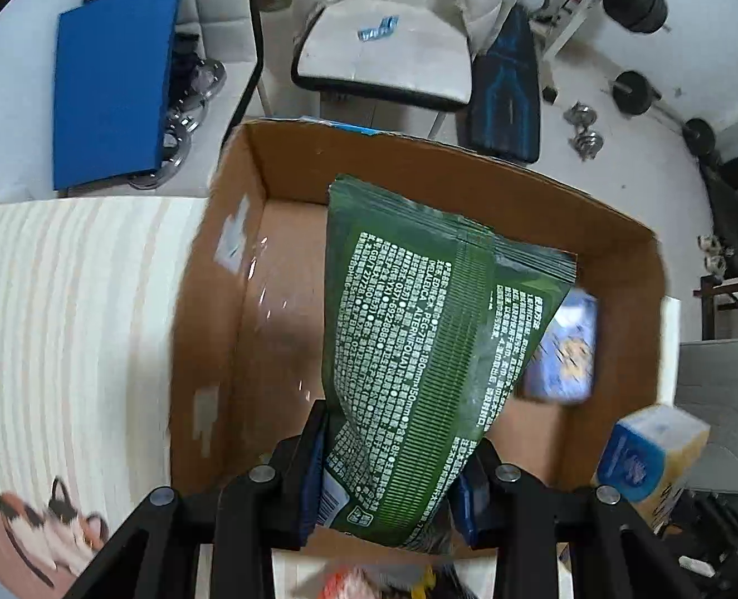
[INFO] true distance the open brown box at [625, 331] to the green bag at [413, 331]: 27.0 centimetres
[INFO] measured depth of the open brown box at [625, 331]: 23.9 centimetres
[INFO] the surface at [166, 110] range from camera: 53.3 centimetres
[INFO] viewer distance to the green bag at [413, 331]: 7.8 centimetres
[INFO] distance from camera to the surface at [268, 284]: 26.4 centimetres
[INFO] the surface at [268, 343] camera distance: 26.0 centimetres
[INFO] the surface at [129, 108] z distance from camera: 46.3 centimetres
